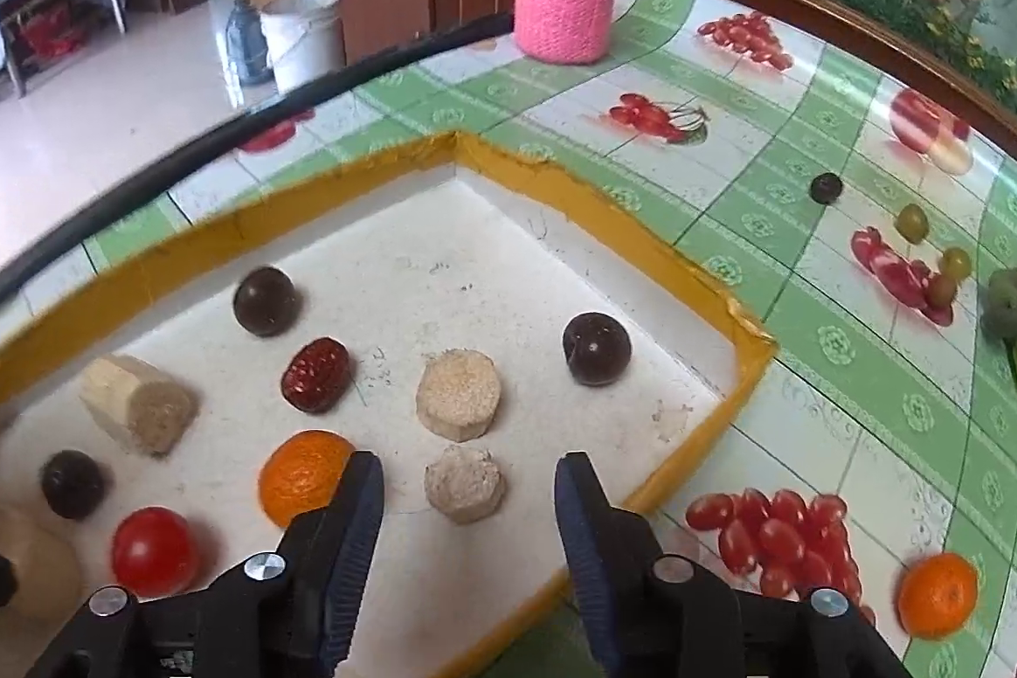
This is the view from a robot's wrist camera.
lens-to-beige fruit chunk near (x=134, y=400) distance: 16.2 centimetres
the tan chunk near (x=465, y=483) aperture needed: 2.3 centimetres
